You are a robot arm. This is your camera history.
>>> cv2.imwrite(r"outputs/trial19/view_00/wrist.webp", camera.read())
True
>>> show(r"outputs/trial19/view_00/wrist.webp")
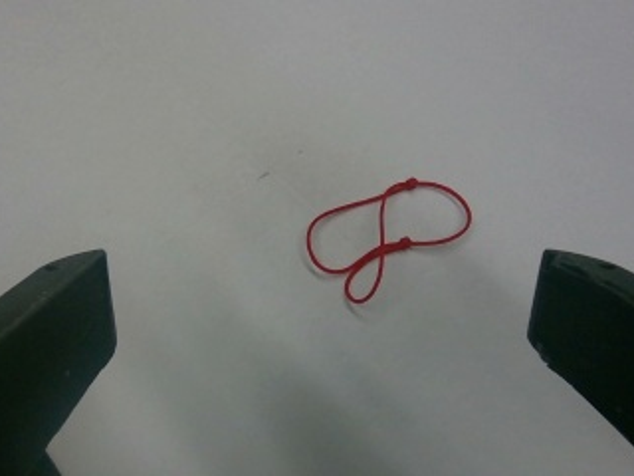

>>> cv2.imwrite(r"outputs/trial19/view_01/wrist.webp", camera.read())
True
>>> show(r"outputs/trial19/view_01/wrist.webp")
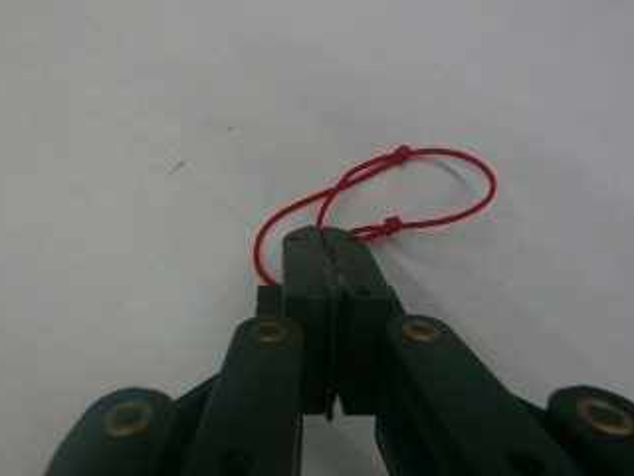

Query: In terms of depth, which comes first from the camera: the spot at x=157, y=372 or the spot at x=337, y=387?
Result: spot at x=337, y=387
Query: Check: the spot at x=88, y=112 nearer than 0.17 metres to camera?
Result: yep
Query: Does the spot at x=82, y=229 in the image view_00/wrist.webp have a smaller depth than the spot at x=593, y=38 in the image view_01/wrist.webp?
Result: nope
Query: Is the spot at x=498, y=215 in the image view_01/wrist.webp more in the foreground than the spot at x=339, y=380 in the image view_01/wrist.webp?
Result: nope
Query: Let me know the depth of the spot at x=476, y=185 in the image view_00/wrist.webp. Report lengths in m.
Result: 0.177
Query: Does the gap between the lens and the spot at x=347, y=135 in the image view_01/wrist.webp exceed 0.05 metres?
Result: yep
